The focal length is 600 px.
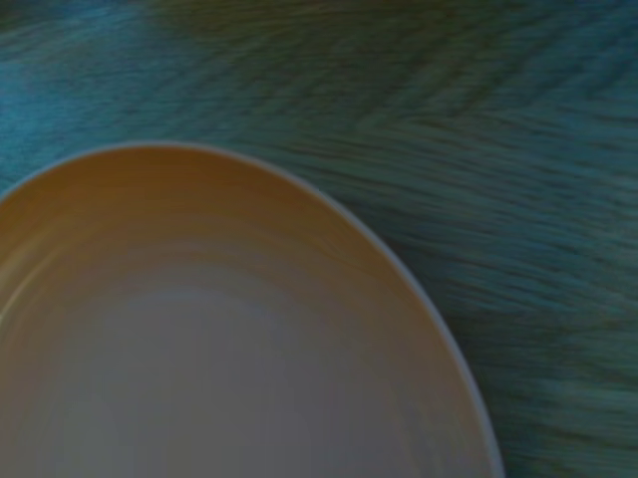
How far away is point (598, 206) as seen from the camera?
0.15 meters

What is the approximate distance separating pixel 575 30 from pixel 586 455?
0.11m

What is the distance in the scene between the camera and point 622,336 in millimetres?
149

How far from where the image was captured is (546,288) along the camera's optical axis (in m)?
0.15

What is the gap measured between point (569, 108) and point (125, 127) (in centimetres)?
14.0

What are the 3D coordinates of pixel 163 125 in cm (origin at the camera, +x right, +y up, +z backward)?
(-5.4, 3.9, -20.0)

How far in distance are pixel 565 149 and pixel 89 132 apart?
0.508 ft

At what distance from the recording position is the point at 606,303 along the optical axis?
0.15 metres

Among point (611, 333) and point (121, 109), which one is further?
point (121, 109)

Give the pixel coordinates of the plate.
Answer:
(198, 348)

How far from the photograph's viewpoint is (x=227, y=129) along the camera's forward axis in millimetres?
191

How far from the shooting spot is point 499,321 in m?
0.16

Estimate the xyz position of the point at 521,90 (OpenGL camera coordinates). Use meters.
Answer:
(0.052, 0.041, -0.161)

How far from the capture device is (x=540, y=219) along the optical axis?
157 mm

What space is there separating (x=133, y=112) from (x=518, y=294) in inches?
5.44

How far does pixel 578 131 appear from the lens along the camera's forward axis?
0.510ft
